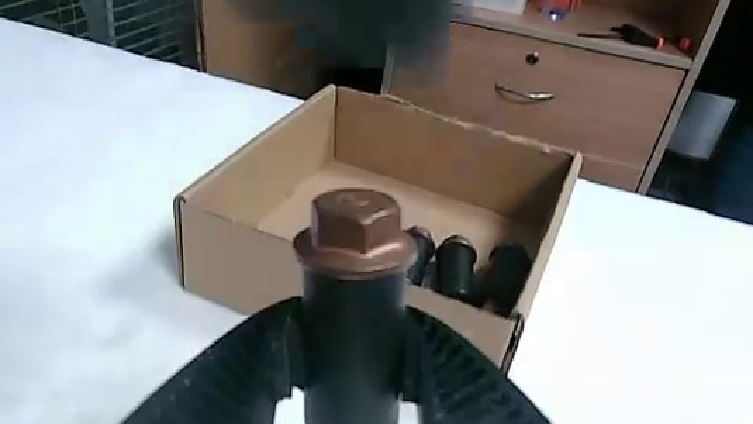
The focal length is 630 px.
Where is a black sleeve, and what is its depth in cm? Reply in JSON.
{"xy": [353, 373], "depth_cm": 12.3}
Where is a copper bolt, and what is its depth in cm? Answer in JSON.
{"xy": [356, 230], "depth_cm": 11.2}
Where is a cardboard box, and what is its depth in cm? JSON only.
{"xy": [249, 257], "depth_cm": 26.6}
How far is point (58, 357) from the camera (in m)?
0.252
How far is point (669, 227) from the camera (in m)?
0.395
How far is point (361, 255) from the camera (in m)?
0.114
